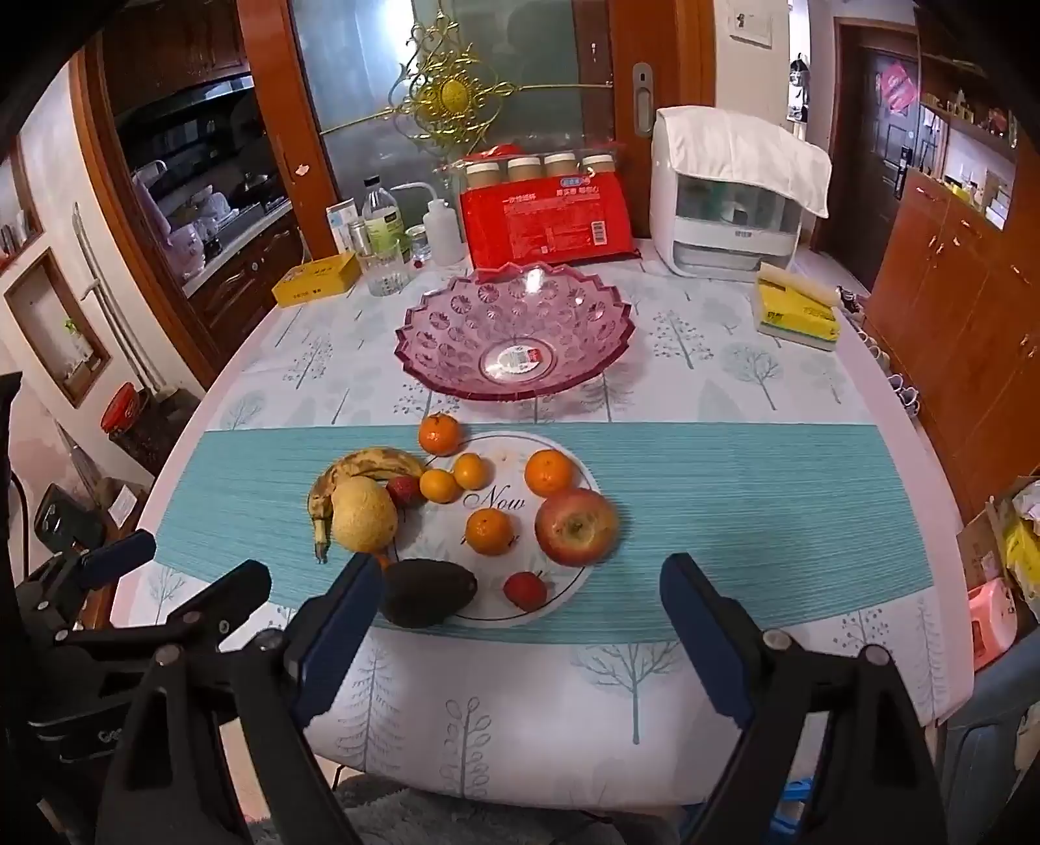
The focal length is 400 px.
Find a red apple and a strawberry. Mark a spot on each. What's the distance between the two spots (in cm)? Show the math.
Red apple: at (576, 523), depth ≈ 29.8 cm
Strawberry: at (521, 588), depth ≈ 29.5 cm
Difference in the image plane ≈ 6.6 cm
Depth difference = 29.8 − 29.5 = 0.3 cm
Straight-line distance = √(difference in the image plane² + depth difference²) = √(6.6² + 0.3²) = 6.6 cm
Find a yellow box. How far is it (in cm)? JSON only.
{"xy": [326, 277], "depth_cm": 66.5}
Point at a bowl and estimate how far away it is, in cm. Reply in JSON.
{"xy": [514, 333], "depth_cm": 53.0}
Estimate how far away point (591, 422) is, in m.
0.426
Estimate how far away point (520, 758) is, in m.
0.233
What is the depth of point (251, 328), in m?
1.397
